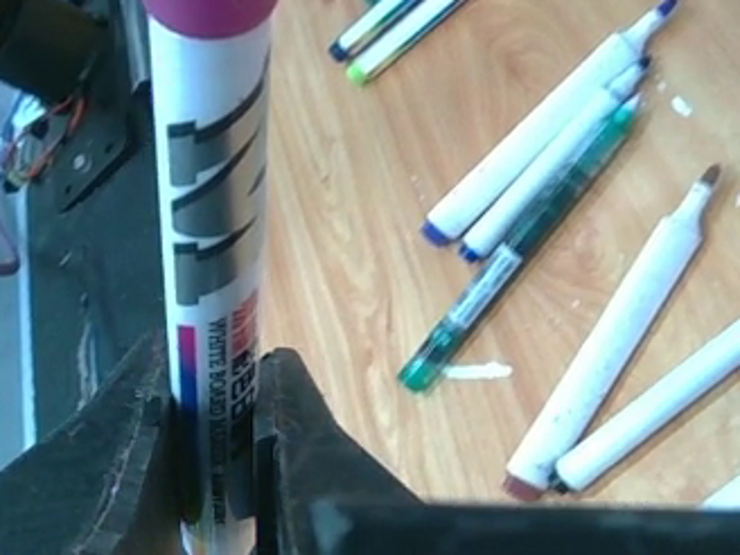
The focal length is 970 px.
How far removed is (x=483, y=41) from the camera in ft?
1.218

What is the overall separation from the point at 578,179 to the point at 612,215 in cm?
1.6

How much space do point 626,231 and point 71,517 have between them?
252 mm

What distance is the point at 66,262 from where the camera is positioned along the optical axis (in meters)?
0.528

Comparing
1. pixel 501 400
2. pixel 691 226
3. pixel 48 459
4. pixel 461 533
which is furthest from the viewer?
pixel 501 400

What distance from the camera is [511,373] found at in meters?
0.319

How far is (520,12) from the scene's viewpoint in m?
0.364

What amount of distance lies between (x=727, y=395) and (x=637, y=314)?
0.107 feet

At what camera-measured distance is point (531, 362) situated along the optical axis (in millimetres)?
315

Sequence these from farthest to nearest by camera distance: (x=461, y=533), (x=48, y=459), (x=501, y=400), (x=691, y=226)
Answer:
1. (x=501, y=400)
2. (x=691, y=226)
3. (x=48, y=459)
4. (x=461, y=533)

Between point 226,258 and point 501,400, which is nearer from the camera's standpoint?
point 226,258

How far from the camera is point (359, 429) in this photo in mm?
353

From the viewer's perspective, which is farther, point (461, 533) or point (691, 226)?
point (691, 226)

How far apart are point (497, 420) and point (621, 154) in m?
0.093

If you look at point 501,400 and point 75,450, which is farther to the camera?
point 501,400

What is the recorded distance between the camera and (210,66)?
79 millimetres

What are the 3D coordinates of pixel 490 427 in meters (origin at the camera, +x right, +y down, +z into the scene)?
(0.037, 0.048, 0.318)

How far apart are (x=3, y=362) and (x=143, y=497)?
1.619 ft

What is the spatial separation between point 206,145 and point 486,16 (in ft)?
1.013

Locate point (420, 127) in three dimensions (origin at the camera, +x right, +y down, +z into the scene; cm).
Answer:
(1.8, -5.9, 38.1)

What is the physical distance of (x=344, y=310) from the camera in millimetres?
378

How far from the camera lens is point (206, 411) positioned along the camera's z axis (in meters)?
0.112

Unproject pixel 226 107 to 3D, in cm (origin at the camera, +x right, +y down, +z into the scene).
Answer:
(-1.3, -1.5, 8.3)
